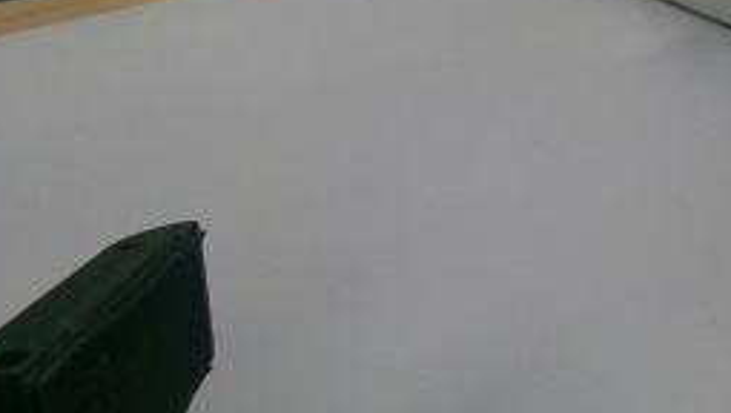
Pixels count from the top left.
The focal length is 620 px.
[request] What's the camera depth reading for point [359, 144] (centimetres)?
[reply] ~28.0 centimetres
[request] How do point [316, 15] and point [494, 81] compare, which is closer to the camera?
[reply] point [494, 81]
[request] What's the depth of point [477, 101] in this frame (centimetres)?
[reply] ~30.9 centimetres
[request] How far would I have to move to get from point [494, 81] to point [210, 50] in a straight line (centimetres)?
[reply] ~15.3 centimetres
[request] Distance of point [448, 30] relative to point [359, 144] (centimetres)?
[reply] ~13.1 centimetres
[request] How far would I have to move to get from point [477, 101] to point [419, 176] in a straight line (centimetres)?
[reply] ~6.9 centimetres
